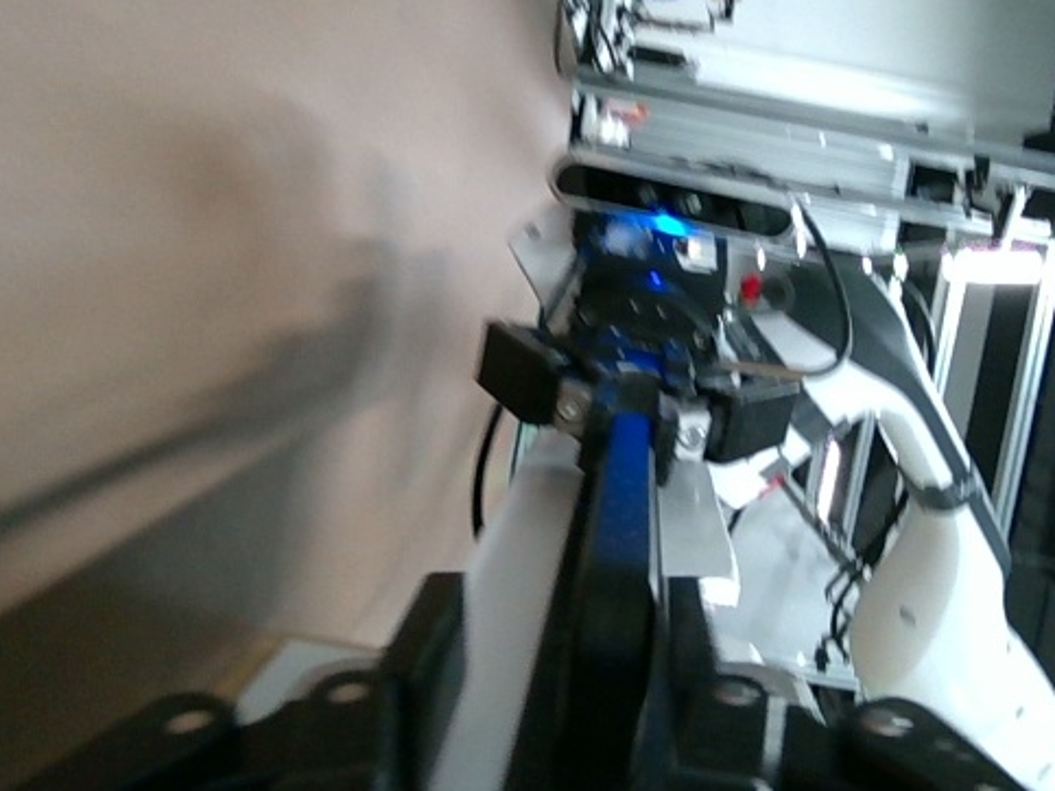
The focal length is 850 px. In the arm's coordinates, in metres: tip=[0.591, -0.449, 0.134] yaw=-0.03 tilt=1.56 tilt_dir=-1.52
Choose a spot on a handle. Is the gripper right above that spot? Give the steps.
Handle: at (612, 488)
Going straight down, the gripper lands: left of the image
Gap right in the image ≈ 0.026 m
Gap up in the image ≈ -0.005 m
Image right, in the arm's axes = (cos(yaw), sin(yaw)) = (cos(-0.03), sin(-0.03)) = (1.000, -0.030)
Image up, in the arm's axes = (-sin(yaw), cos(yaw)) = (0.030, 1.000)
Move = gap right × image right + gap up × image up = 0.026 × (1.000, -0.030) + (-0.005) × (0.030, 1.000) = (0.026, -0.006) m
Target = tip + move = (0.591, -0.449) + (0.026, -0.006) = (0.617, -0.455) m
Length of the move = √(0.026² + (-0.006)²) = 0.027 m
Lined up (within 0.02 m)? 0.027 ≥ 0.02, so no
